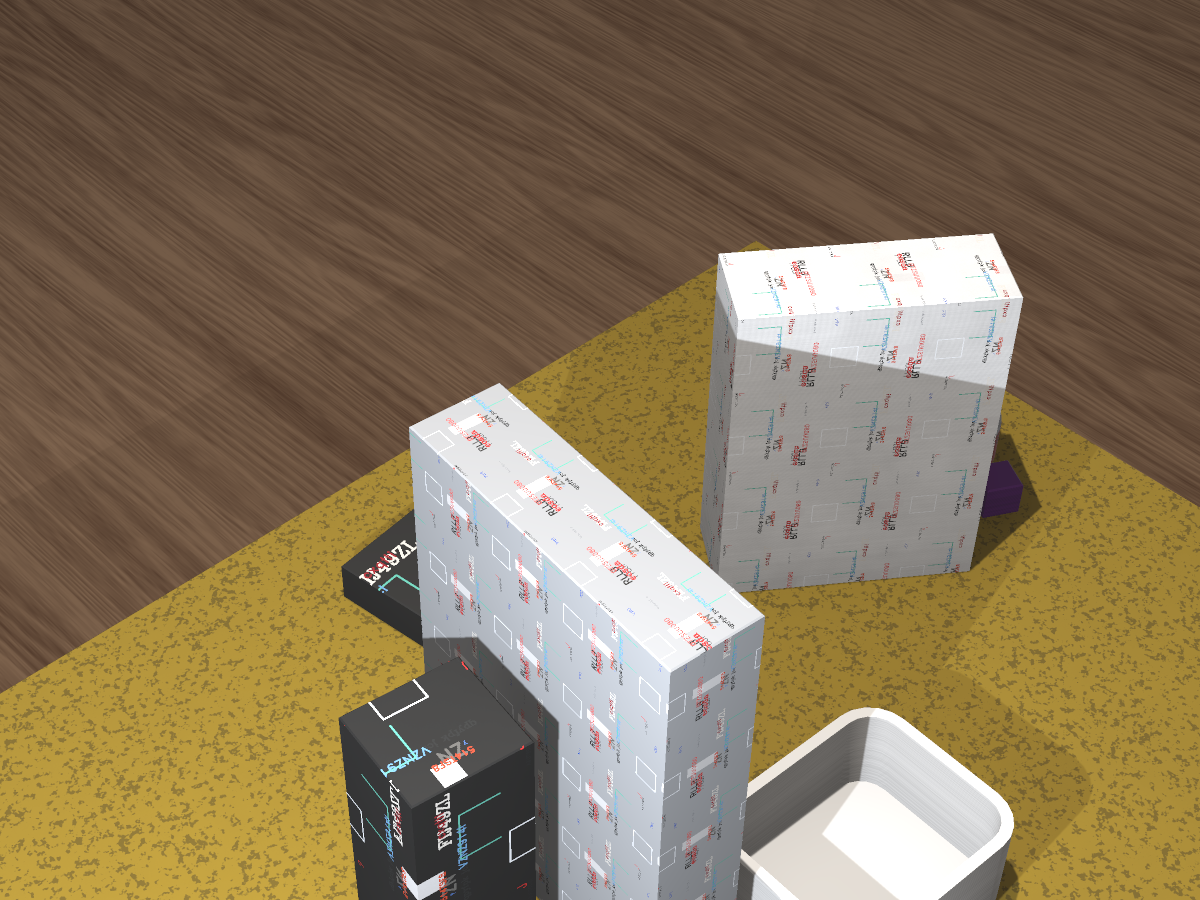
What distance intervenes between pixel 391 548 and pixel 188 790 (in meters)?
0.199

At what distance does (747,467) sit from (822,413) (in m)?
0.057

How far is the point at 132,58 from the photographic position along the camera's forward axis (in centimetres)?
330.4

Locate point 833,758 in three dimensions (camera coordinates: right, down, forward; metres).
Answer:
(0.131, 0.173, 1.144)

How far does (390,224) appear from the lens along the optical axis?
298.3cm

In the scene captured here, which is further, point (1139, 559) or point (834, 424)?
point (1139, 559)

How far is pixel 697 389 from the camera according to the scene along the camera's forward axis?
1431 millimetres

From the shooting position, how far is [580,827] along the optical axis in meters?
1.026

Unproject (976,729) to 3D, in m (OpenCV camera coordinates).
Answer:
(0.222, 0.165, 1.208)

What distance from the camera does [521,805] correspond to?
98.6cm

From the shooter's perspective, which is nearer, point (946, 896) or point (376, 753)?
point (376, 753)

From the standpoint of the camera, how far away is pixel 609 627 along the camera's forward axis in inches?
35.61

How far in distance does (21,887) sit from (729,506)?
45.9 centimetres

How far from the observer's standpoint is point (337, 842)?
1141 millimetres

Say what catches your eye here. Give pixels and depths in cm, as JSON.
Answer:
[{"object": "cube", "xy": [1001, 490], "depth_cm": 132.5}]

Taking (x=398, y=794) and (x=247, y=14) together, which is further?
(x=247, y=14)

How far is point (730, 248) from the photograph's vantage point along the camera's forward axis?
2.952 meters

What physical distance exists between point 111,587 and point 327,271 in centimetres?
65.0
